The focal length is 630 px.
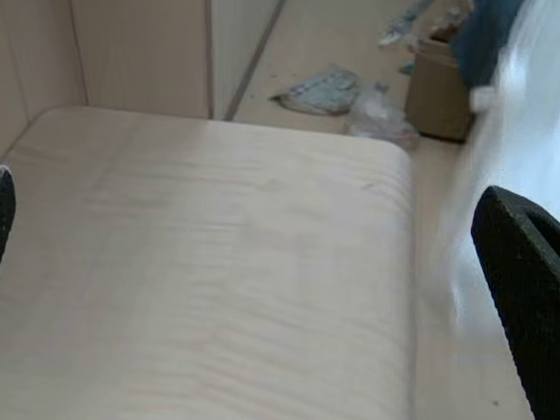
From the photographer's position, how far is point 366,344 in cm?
40.4

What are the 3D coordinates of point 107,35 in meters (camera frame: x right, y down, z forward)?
(-0.156, -0.157, 0.549)

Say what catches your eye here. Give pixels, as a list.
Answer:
- printed bag (548, 104)

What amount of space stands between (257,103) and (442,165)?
0.65 m

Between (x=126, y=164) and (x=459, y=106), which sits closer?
(x=126, y=164)

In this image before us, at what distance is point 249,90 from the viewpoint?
2.15m

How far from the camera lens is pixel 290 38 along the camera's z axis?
7.991ft

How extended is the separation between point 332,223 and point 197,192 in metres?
0.11

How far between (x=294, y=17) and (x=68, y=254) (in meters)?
2.29

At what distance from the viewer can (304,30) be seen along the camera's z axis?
2.49 meters

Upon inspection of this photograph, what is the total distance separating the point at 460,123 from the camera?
1833mm

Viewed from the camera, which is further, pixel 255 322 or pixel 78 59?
pixel 78 59

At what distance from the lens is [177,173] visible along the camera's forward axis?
52.5 centimetres

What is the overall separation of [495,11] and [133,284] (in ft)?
4.33

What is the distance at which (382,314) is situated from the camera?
423mm

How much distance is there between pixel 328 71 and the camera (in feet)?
7.37

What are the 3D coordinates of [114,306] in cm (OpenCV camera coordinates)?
(-11.2, 6.5, 41.1)

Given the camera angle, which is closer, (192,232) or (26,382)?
(26,382)
